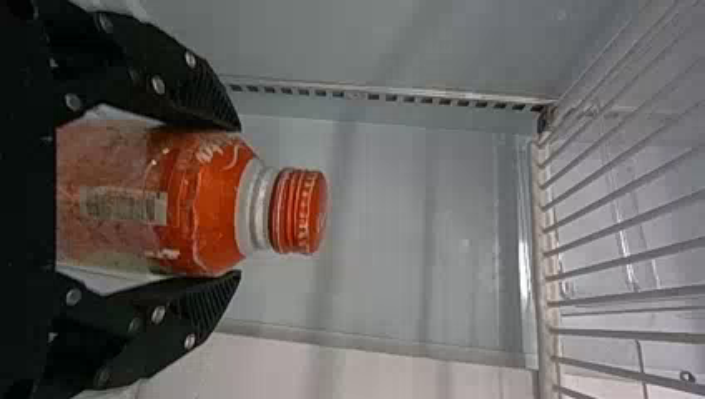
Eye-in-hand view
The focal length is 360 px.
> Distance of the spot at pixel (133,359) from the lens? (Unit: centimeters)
10.8 centimeters
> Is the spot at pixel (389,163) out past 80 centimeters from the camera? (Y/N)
N
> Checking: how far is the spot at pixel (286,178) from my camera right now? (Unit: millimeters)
147 millimeters
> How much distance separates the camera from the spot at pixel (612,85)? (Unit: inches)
7.9 inches
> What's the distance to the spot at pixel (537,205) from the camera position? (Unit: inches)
10.5 inches
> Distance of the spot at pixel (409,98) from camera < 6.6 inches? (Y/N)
N
